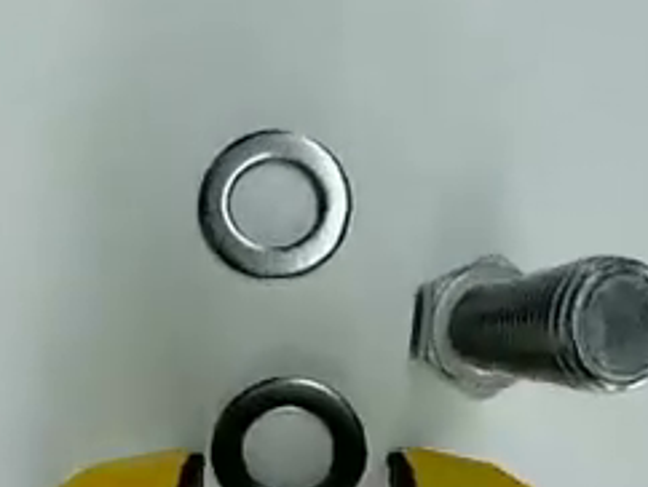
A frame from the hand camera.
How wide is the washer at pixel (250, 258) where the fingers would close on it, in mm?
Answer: 37 mm wide.
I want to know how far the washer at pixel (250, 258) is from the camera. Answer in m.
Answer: 0.135 m, roughly.
